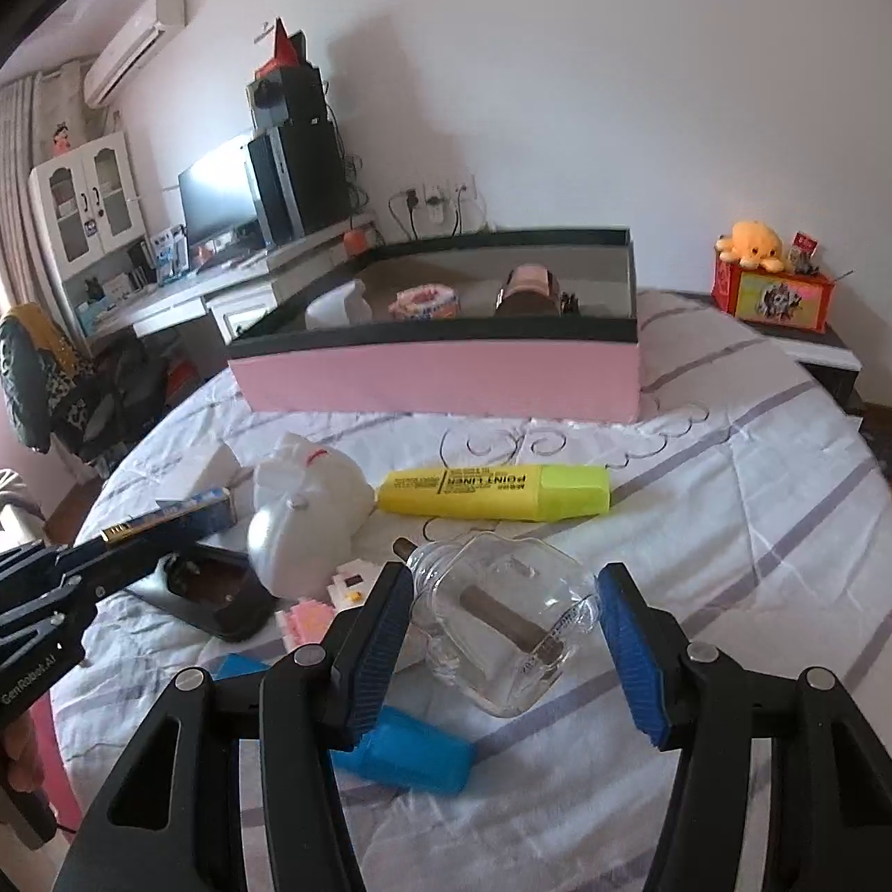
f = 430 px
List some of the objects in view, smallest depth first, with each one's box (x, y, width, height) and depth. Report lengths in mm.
- blue plastic tube: [213, 655, 261, 140], 100 mm
- white plush toy: [247, 434, 128, 167], 148 mm
- yellow highlighter: [377, 465, 233, 57], 173 mm
- pink box: [228, 229, 412, 193], 205 mm
- orange plush toy: [716, 221, 68, 52], 845 mm
- red box: [712, 258, 122, 75], 915 mm
- computer monitor: [179, 135, 78, 112], 1094 mm

